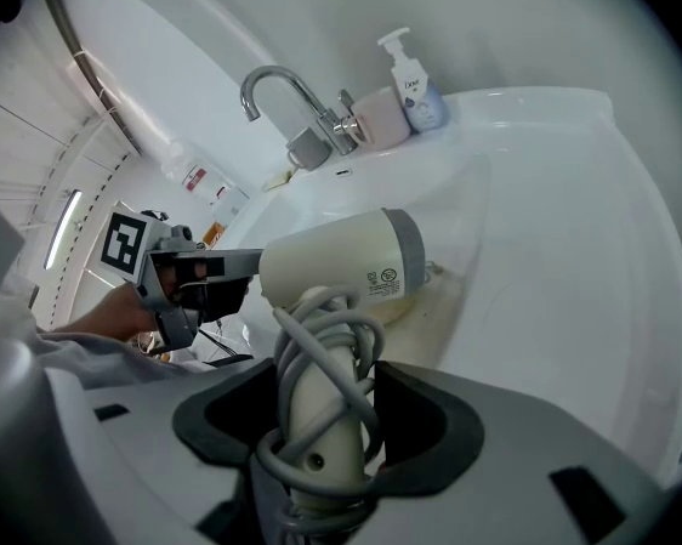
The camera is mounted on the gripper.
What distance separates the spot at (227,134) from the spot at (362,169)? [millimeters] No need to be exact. 739
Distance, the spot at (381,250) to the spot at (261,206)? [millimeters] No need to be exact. 617
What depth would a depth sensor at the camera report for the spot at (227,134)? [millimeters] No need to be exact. 626
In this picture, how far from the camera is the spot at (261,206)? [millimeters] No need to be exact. 596
